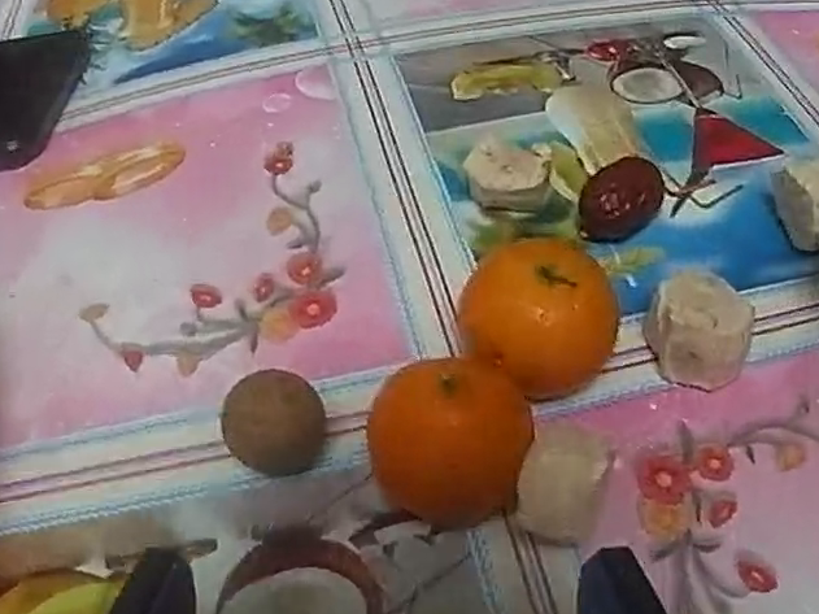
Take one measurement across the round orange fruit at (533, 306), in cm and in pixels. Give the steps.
Actual span ≈ 3.4 cm
Endpoints: (477, 266), (607, 359)
Span in the image = √((607 - 477)² + (359 - 266)²) = 160 px
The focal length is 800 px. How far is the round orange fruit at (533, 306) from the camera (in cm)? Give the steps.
Distance from the camera = focal length · actual span / span in the image = 800 · 3.4 / 160 = 17.0 cm
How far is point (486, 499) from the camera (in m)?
0.150
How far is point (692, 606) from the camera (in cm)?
14.8
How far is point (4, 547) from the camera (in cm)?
16.7
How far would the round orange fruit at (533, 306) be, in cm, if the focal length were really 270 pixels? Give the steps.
Distance from the camera = focal length · actual span / span in the image = 270 · 3.4 / 160 = 5.7 cm
